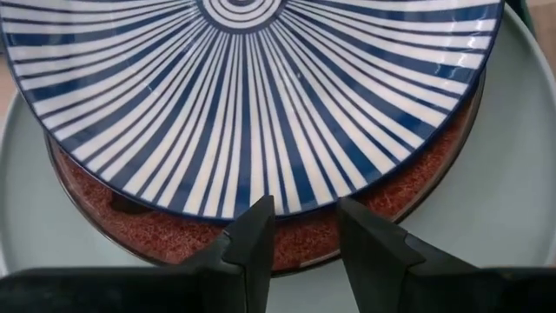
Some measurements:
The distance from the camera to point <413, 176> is 11.9 cm.
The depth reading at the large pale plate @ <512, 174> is 14.0 cm.
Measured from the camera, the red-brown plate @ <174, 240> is 11.7 cm away.
